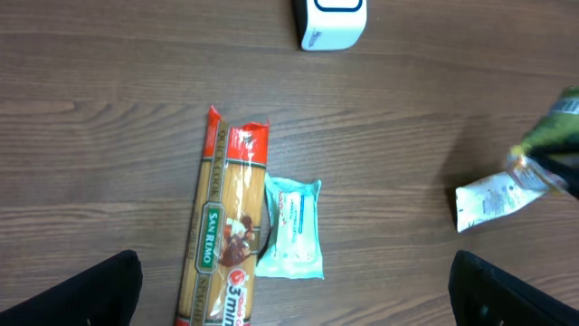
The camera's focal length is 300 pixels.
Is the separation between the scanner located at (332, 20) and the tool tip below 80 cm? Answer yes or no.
Yes.

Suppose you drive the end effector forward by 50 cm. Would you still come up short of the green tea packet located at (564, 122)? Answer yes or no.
No.

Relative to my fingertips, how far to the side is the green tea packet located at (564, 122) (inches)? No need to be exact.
12 in to the right.

